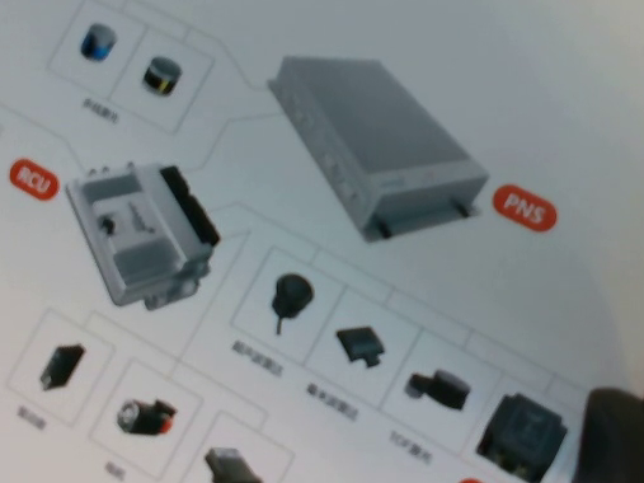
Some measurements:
Prompt: Let me check the distance from the point at (277, 69) to the point at (554, 206). Answer in centimeters. Format: JSON
Response: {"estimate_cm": 5.9}

Prompt: What's the distance to the point at (437, 375) from the camera position? Answer in centimeters. Format: JSON
Response: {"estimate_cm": 13.7}

Prompt: Check whether the distance from the camera to the point at (536, 437) exceeds 20 cm. Format: JSON
Response: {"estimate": false}

Prompt: Work out how far the point at (277, 69) is from the camera's viewpoint. Answer in centimeters. Format: JSON
Response: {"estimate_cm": 15.0}

Prompt: How far does the camera sit from the point at (620, 299)? Answer in centimeters. Format: JSON
Response: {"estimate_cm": 13.3}

Prompt: Say how far the point at (536, 437) is from the point at (211, 261). Answer in centimeters. Format: JSON
Response: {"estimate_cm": 6.7}

Prompt: What's the range from the camera to the point at (211, 261)? Answer in centimeters. Format: JSON
Response: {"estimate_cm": 14.7}

Prompt: Is distance camera to the point at (511, 14) smaller than 30 cm? Format: JSON
Response: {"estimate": true}

